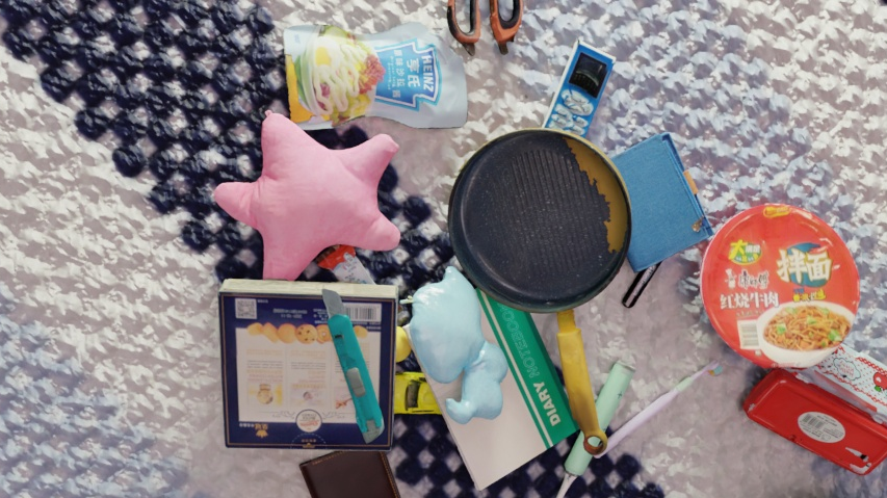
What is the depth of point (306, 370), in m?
0.990
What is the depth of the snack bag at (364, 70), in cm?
100.7
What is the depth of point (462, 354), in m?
1.004
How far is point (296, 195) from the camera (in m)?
0.953
